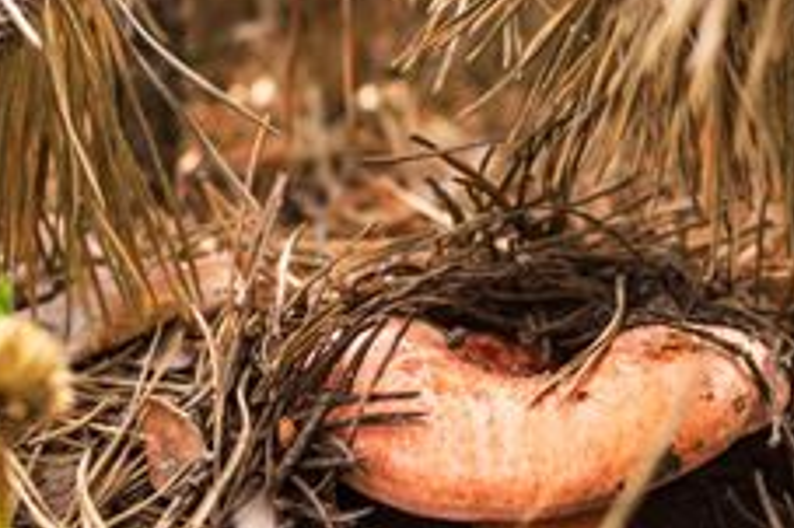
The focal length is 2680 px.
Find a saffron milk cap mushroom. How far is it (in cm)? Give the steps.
Pixel: (547, 435)
Endpoints: (351, 452), (781, 414)
Apparent size = sqrt((781 - 351)^2 + (452 - 414)^2) = 432 px
Real size ≈ 7.6 cm
Distance from the camera = focal length * real size / apparent size = 2680 * 7.6 / 432 = 47.1 cm
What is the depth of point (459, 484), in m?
0.462
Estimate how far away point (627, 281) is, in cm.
51.8
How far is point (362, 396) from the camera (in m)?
0.477
